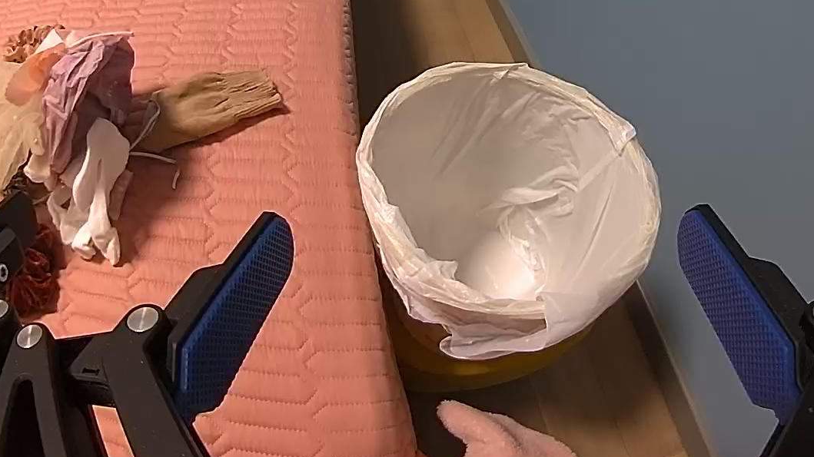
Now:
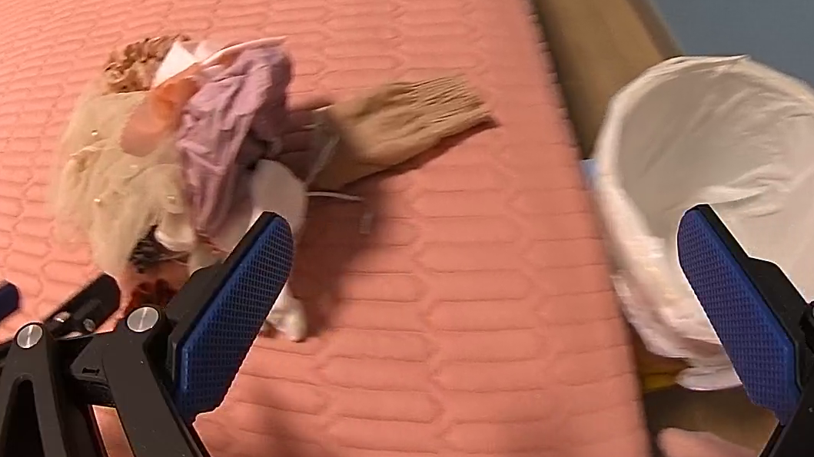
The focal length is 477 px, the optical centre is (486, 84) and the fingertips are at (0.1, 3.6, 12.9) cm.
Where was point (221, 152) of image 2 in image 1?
[66, 103]
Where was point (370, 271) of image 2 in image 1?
[174, 216]
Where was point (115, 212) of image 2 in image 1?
out of view
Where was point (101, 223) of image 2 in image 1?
out of view
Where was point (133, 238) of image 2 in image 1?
[7, 169]
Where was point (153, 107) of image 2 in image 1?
[29, 71]
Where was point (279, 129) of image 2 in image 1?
[124, 105]
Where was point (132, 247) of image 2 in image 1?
[8, 180]
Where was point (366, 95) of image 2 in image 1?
[187, 81]
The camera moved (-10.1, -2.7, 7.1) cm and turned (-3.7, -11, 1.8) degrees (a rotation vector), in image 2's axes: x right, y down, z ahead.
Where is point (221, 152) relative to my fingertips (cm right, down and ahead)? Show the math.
Match in image 1: (66, 103)
Lens distortion: large, but it mostly cancels out here
Corrected for the turn = (66, 103) rotated by (3.7, 11, -1.8) degrees = (207, 82)
Shift in y = 82 - 152 = -70 px
Pixels from centre = 82 - 84 = -2 px
Depth = (focal length · move down - pixels from centre · move ahead) / shift = (477 · (-2.7) - (-2) · 7.1) / (-70) = (-1287.9 - (-14.2)) / (-70) = -1273.7 / (-70) = 18.2 cm
Right of the camera ≈ -11.4 cm
Down from the camera ≈ 3.0 cm
Offset = (right, down, depth) - fingertips = (-11.4, 3.0, 18.2) - (0.1, 3.6, 12.9) = (-11.5, -0.6, 5.3) cm
Between the fingers? no
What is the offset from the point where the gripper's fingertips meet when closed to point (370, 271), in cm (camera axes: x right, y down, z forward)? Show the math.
Match in image 1: (174, 216)
Lens distortion: too large to triangulate
Estimated depth ≈ 26.6 cm
Right of the camera ≈ -6.9 cm
Down from the camera ≈ 11.3 cm
Offset = (right, down, depth) - fingertips = (-6.9, 11.3, 26.6) - (0.1, 3.6, 12.9) = (-7.0, 7.7, 13.7) cm
Between the fingers? no
